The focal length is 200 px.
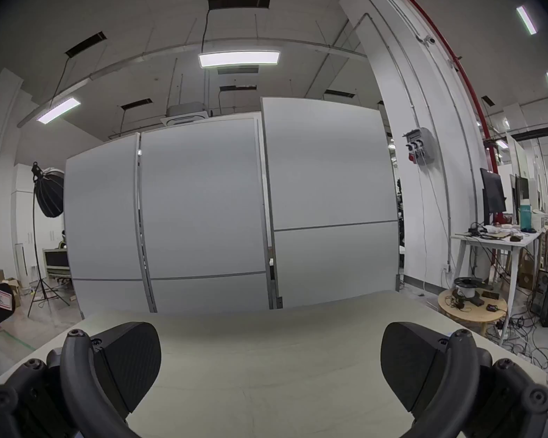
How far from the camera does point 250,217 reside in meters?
1.443

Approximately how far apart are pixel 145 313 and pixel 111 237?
2.525 feet

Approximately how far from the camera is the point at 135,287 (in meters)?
1.294

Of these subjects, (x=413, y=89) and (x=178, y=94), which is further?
(x=178, y=94)

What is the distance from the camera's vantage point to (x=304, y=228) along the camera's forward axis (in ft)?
4.845

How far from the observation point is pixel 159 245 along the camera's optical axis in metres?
1.341

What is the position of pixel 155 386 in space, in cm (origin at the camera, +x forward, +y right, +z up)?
(40.6, -38.7, -53.7)

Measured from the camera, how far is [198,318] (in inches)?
37.49

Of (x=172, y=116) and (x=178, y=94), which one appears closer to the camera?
(x=172, y=116)

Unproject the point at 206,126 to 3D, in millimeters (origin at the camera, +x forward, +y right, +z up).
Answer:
(1412, -526, 738)

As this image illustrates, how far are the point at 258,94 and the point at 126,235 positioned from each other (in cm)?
683.9

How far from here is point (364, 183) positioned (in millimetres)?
1575

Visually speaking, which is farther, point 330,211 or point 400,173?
point 400,173

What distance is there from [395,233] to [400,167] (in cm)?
116.1

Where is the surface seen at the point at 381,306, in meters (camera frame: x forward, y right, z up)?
(0.926, 0.598, -0.473)

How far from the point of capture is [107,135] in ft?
20.170

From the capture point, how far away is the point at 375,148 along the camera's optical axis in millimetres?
1610

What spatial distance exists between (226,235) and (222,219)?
0.406ft

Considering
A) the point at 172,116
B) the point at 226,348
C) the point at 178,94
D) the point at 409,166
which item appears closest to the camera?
the point at 226,348

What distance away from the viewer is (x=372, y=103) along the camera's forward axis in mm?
6766

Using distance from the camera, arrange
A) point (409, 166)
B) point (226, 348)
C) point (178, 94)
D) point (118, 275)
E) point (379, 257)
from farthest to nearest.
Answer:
point (178, 94) > point (409, 166) > point (379, 257) > point (118, 275) > point (226, 348)

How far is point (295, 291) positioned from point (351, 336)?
776mm

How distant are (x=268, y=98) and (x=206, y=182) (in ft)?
2.813
